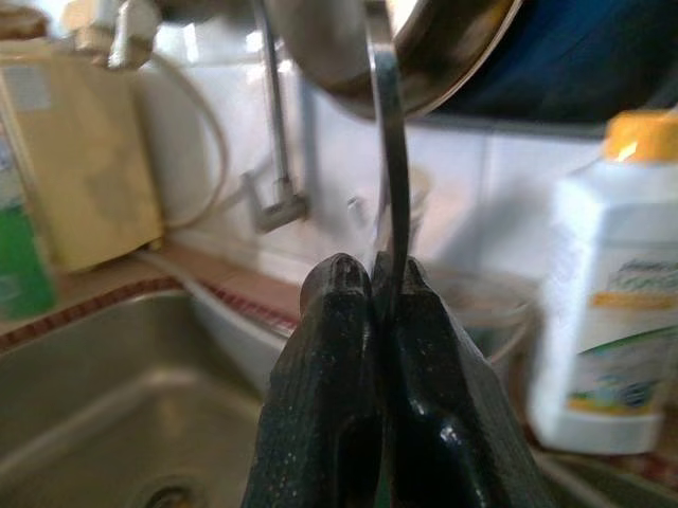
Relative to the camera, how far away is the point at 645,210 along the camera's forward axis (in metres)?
0.230

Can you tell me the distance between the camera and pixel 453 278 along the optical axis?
1.258ft

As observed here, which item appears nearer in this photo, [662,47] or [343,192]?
[662,47]

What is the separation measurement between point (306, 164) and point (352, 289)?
42.8 cm

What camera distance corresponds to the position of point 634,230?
9.24 inches

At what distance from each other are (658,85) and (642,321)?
14.3cm

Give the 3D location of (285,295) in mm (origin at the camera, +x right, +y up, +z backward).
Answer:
(-68, -58, -539)

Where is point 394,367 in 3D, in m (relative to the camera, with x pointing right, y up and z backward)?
(0.008, -0.018, -0.065)

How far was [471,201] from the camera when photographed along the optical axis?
0.385 meters

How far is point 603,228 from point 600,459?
175 millimetres

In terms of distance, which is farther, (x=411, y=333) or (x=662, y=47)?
(x=662, y=47)

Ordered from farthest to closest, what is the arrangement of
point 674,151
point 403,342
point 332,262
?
point 674,151 > point 332,262 > point 403,342

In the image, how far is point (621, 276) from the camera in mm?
245

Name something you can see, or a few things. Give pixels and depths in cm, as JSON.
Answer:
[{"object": "yellow cap", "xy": [642, 137], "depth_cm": 24.0}]

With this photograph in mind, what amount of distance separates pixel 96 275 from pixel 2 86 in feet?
0.841

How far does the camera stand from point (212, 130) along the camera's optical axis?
0.566 m

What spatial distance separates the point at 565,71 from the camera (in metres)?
0.274

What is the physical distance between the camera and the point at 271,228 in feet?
1.539
